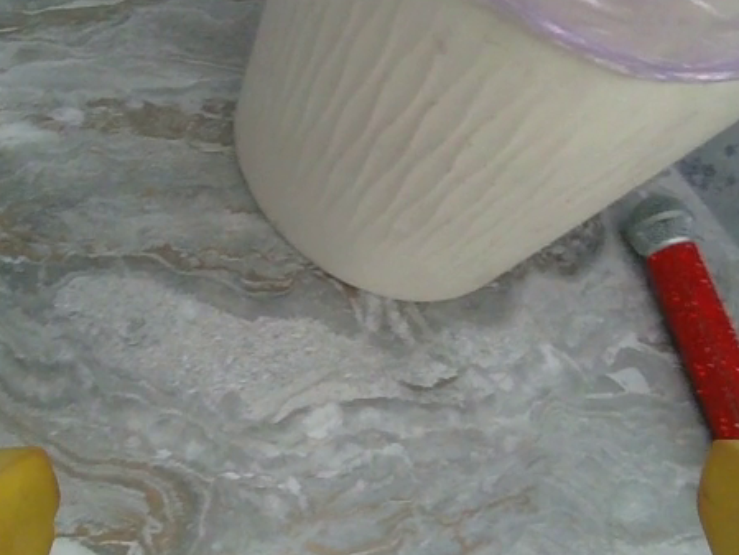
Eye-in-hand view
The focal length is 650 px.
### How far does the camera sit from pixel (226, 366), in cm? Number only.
33.8

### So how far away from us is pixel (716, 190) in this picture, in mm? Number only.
673

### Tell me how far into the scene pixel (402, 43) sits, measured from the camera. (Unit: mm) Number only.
242

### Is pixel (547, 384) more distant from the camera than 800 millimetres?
Nope

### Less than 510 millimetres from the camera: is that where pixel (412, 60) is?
Yep

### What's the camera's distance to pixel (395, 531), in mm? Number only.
337

